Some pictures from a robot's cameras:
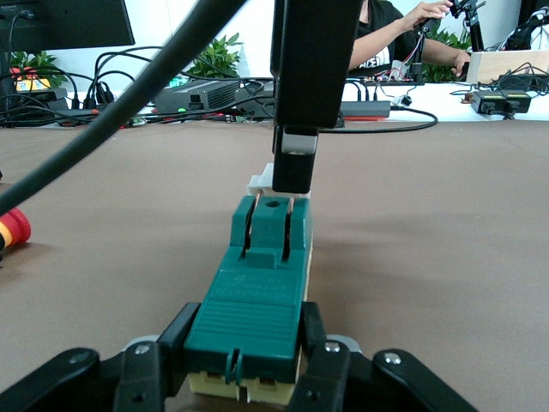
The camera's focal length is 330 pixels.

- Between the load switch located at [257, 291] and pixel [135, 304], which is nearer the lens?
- The load switch located at [257, 291].
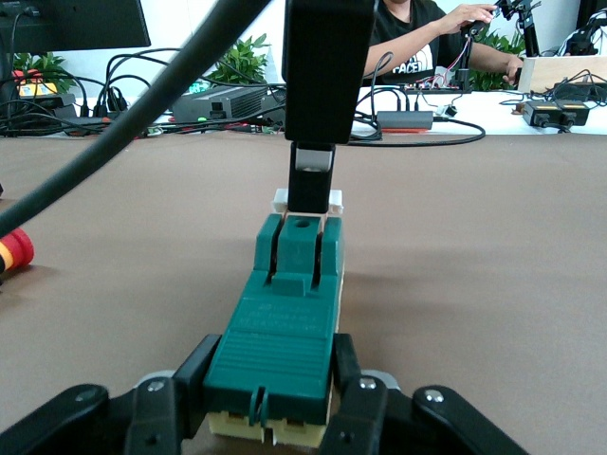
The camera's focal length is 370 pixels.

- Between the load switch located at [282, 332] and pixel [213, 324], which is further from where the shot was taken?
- Pixel [213, 324].
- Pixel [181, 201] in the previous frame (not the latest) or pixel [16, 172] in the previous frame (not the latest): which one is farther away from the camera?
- Pixel [16, 172] in the previous frame (not the latest).
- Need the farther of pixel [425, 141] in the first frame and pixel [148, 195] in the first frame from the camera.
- Pixel [425, 141] in the first frame.
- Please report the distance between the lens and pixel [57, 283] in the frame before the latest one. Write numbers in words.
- Two hundred twelve millimetres.
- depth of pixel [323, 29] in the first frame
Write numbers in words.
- One hundred forty-one millimetres.
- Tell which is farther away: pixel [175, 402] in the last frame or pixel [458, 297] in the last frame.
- Pixel [458, 297] in the last frame.
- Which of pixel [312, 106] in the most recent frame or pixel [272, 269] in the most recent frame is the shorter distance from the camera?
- Pixel [312, 106] in the most recent frame.
